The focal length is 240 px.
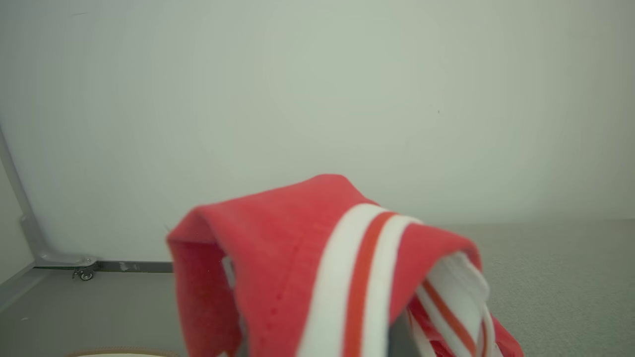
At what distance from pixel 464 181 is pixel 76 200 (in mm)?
1367

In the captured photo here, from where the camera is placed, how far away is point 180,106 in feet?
2.401

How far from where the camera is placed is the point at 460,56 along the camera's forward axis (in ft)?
2.225

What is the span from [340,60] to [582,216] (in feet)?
3.559

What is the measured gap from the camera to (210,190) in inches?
33.11

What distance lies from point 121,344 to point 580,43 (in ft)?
5.227

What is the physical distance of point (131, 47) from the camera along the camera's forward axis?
661 mm

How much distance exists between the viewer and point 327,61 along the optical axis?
2.244 feet

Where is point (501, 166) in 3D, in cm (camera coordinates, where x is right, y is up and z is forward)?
(61.7, 10.2, 81.4)

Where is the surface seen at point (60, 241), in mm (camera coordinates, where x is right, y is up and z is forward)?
(-996, -176, 906)

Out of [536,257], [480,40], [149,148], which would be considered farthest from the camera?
[149,148]

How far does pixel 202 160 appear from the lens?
799 millimetres

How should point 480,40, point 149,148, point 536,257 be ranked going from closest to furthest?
point 536,257 → point 480,40 → point 149,148

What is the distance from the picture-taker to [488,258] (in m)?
0.488

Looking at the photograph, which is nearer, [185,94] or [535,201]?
[185,94]

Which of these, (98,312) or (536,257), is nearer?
(536,257)

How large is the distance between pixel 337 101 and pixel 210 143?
16.42 inches

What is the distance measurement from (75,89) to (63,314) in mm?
723

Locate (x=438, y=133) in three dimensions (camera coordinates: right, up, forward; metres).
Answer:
(0.380, 0.200, 0.767)

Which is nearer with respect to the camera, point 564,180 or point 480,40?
point 480,40

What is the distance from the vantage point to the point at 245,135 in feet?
2.521

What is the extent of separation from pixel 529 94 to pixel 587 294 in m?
0.598

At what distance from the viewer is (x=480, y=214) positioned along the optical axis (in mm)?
891
